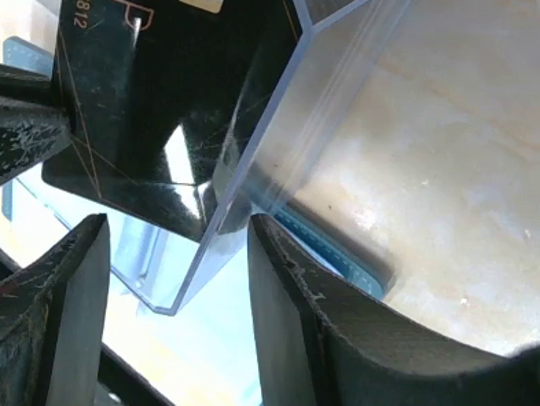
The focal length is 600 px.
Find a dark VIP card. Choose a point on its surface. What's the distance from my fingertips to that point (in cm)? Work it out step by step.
Where the fingertips would meet: pixel (178, 225), depth ~ 14.9 cm
Dark VIP card: pixel (179, 28), depth ~ 12.2 cm
Forward = object depth - fingertip depth = 12.2 - 14.9 = -2.7 cm
Right of the fingertips ~ 0.1 cm
Down from the fingertips ~ -4.4 cm
Straight-line distance = sqrt(forward**2 + right**2 + down**2) = sqrt((-2.7)**2 + 0.1**2 + (-4.4)**2) = 5.2 cm
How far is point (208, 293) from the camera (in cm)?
24.1
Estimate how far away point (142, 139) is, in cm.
13.9
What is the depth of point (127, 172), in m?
0.145
